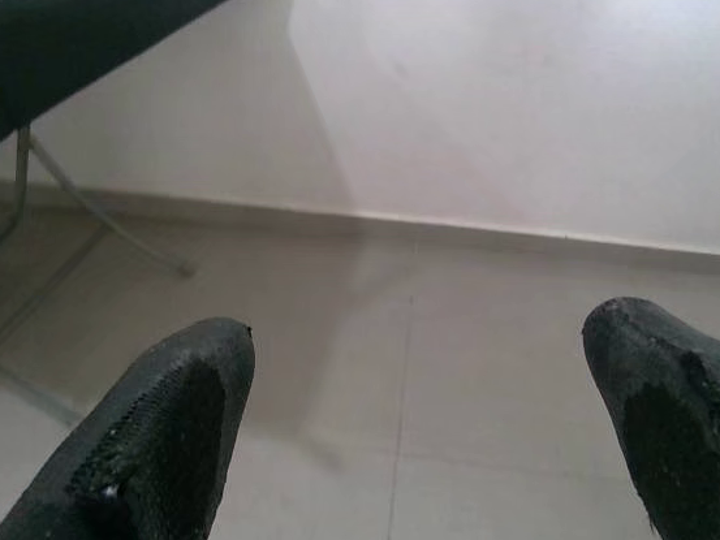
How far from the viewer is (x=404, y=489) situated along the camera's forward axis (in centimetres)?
88.8

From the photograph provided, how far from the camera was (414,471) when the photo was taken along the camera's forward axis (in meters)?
0.91

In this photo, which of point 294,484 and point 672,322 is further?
point 294,484

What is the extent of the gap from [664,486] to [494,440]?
0.94m

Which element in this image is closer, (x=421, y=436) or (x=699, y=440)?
(x=699, y=440)

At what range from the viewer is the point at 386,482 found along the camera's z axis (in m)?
0.90

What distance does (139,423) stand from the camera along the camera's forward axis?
0.07 m

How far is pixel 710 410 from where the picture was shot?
0.07 meters

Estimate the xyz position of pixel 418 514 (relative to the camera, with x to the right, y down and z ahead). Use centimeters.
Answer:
(9.6, 40.2, 86.2)

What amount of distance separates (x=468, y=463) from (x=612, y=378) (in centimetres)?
90.2

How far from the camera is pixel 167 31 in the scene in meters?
0.78

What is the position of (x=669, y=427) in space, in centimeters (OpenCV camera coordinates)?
(4.3, 2.2, 7.2)

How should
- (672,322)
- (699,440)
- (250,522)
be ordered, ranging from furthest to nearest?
(250,522) > (672,322) > (699,440)

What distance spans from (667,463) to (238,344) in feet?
0.22

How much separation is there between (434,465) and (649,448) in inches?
35.55

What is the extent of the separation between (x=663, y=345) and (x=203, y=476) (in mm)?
72

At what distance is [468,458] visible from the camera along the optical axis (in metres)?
0.93

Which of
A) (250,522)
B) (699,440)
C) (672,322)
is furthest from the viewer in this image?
(250,522)

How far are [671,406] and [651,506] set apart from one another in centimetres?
1.6

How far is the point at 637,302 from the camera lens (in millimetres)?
94

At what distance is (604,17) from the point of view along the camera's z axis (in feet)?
3.30

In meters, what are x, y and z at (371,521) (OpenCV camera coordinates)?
(0.019, 0.408, 0.856)

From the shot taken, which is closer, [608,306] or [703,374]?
[703,374]
